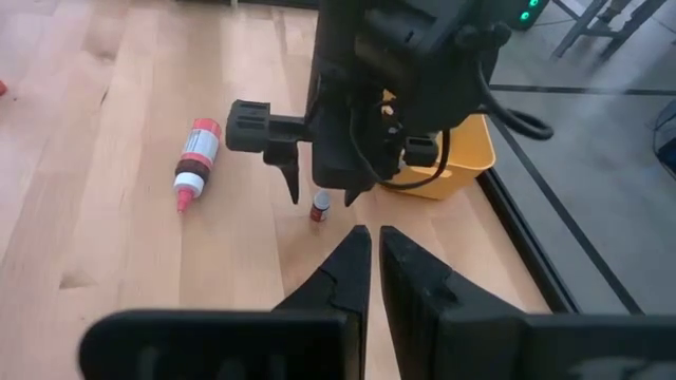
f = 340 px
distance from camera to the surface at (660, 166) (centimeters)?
Maybe 215 cm.
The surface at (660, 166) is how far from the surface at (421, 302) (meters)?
Roughly 2.93 m in a straight line.
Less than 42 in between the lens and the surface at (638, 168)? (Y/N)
N
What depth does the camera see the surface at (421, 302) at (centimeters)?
The depth is 7 cm.
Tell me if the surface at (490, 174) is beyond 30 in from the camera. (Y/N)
N
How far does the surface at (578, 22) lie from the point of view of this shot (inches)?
It's roughly 114 in from the lens.
